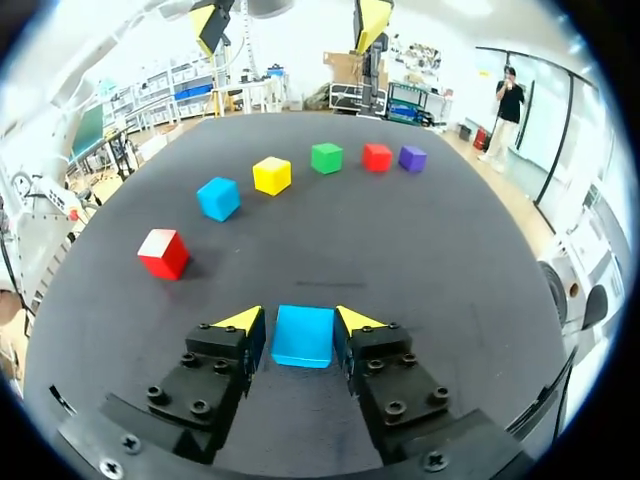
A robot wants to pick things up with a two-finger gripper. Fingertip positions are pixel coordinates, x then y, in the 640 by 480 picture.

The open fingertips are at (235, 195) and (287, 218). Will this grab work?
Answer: No

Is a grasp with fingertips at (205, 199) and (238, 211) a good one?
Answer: Yes

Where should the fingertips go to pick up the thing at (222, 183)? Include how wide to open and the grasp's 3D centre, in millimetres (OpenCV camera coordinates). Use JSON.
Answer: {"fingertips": [[195, 200], [237, 222]], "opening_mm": 70, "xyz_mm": [-93, -22, 201]}

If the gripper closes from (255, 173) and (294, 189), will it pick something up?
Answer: Yes

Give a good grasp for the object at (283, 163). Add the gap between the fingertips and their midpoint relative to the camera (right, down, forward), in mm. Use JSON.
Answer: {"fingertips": [[250, 176], [281, 196]], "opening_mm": 60, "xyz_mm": [-46, -52, 230]}

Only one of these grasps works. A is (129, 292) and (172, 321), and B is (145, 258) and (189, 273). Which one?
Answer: B

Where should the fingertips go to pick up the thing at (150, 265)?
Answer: [[134, 271], [207, 249]]

